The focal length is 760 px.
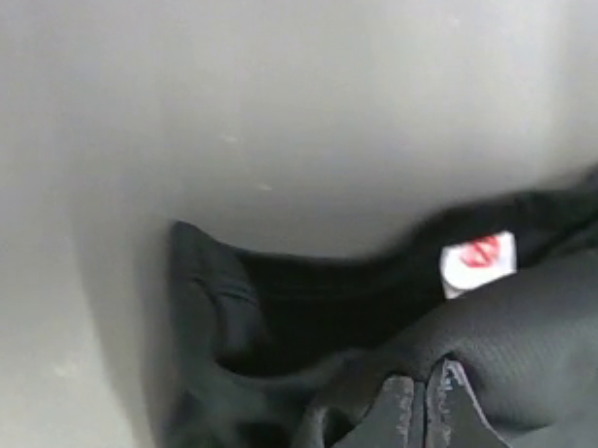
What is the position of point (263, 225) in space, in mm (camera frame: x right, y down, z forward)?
(-8, 1, 194)

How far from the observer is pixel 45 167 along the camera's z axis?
0.162 metres

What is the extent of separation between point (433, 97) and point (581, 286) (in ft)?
0.228

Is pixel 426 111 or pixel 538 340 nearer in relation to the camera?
pixel 538 340

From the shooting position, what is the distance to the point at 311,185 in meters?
0.200

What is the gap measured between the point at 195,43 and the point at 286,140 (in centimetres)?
3.3

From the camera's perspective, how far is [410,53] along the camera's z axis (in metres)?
0.210

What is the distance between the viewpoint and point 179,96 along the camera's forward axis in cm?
17.5

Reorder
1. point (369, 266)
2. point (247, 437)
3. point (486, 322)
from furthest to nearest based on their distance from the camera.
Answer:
point (369, 266) > point (247, 437) > point (486, 322)

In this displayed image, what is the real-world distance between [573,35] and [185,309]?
0.159m

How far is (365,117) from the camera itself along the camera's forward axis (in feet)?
0.675

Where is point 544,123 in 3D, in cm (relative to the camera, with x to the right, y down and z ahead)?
(8.3, -3.4, 24.9)

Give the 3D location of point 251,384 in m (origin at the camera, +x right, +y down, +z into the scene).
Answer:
(-0.011, 0.039, 0.186)

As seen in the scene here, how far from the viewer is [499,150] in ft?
0.787

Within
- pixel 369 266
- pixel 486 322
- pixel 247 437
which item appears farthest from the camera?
pixel 369 266

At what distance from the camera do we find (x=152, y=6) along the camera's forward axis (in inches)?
6.61

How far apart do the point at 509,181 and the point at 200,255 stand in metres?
0.114

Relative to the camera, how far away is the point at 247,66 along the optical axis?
183mm

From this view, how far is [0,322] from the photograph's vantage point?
16.4 centimetres

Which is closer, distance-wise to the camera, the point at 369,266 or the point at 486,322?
the point at 486,322

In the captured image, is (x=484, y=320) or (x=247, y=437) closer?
(x=484, y=320)

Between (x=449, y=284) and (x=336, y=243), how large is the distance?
0.045 metres

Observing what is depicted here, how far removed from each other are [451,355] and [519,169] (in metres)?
0.112
